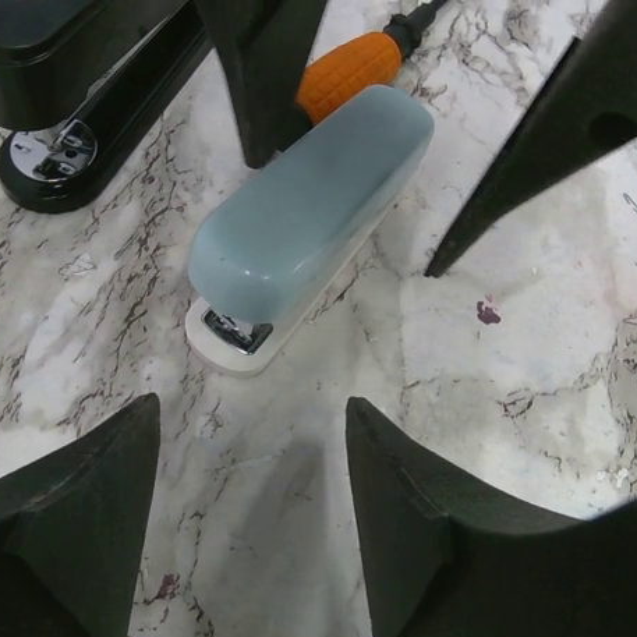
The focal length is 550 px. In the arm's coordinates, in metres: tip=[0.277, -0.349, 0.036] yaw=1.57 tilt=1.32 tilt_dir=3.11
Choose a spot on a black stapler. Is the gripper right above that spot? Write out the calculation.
Black stapler: pixel (78, 75)
Where the gripper would land: (247, 430)
Error right in the image: about -0.054 m
Error up in the image: about 0.092 m
Image right, in the arm's axes = (cos(yaw), sin(yaw)) = (cos(1.57), sin(1.57)) = (0.001, 1.000)
Image up, in the arm's axes = (-sin(yaw), cos(yaw)) = (-1.000, 0.001)
Move = error right * image right + error up * image up = -0.054 * (0.001, 1.000) + 0.092 * (-1.000, 0.001) = (-0.092, -0.054) m
Goal = tip + move = (0.277, -0.349) + (-0.092, -0.054) = (0.185, -0.403) m
Length of the move = sqrt((-0.092)^2 + (-0.054)^2) = 0.107 m
Lined up (within 0.02 m)? 0.107 >= 0.02, so no
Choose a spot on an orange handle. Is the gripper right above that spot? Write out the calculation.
Orange handle: pixel (365, 62)
Where the gripper would land: (247, 430)
Error right in the image: about 0.039 m
Error up in the image: about 0.132 m
Image right, in the arm's axes = (cos(yaw), sin(yaw)) = (cos(1.57), sin(1.57)) = (0.001, 1.000)
Image up, in the arm's axes = (-sin(yaw), cos(yaw)) = (-1.000, 0.001)
Move = error right * image right + error up * image up = 0.039 * (0.001, 1.000) + 0.132 * (-1.000, 0.001) = (-0.132, 0.039) m
Goal = tip + move = (0.277, -0.349) + (-0.132, 0.039) = (0.145, -0.310) m
Length of the move = sqrt((-0.132)^2 + 0.039^2) = 0.138 m
Lined up (within 0.02 m)? 0.138 >= 0.02, so no
